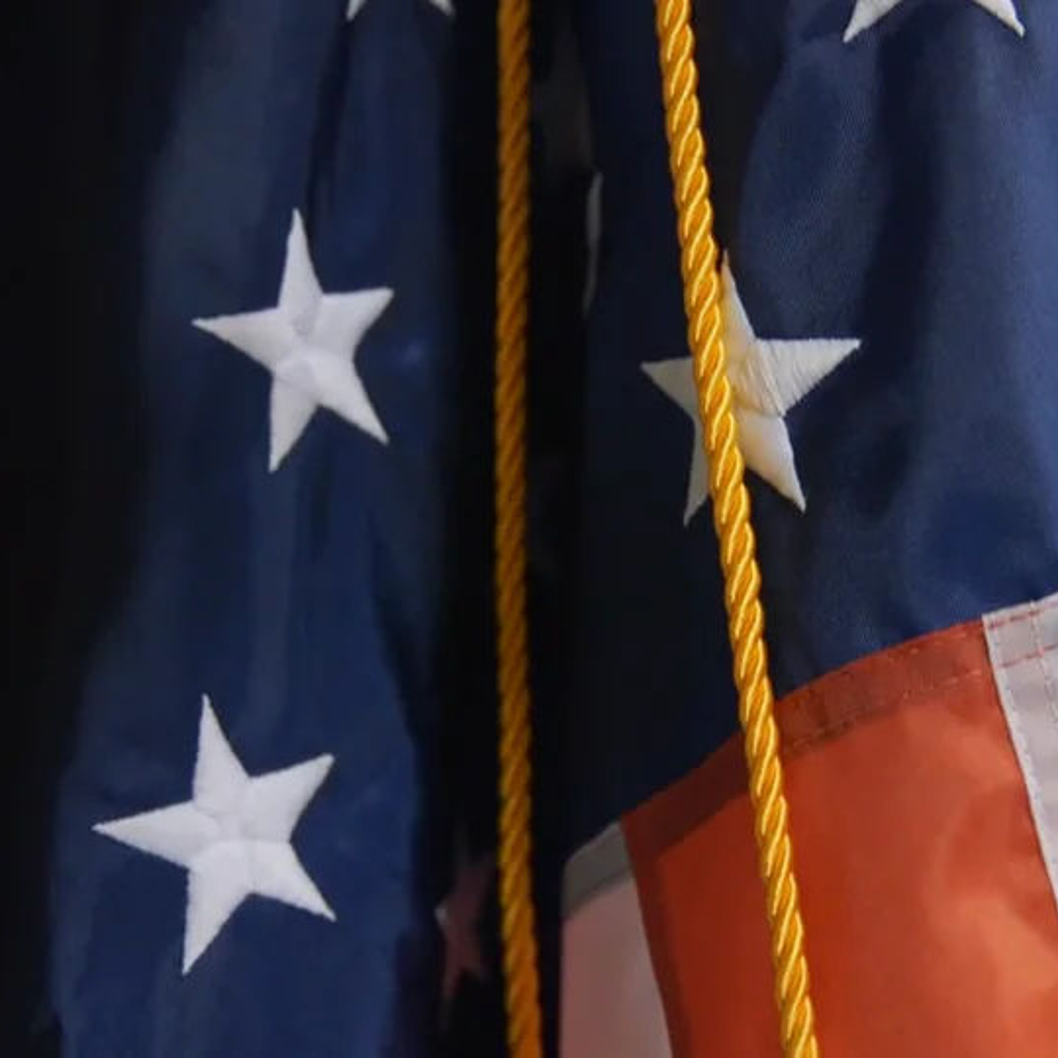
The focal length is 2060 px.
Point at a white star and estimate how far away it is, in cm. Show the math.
Position in the image: (230, 837)
Edge pixels: (189, 970), (210, 700)
Span in pixels = sqrt((210 - 189)^2 + (970 - 700)^2) = 271 px
Real span: about 6.7 cm
Depth = focal length * real span / span in pixels = 2060 * 6.7 / 271 = 50.9 cm
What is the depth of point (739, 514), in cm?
45.8
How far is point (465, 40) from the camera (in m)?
0.53
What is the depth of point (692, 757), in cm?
48.4
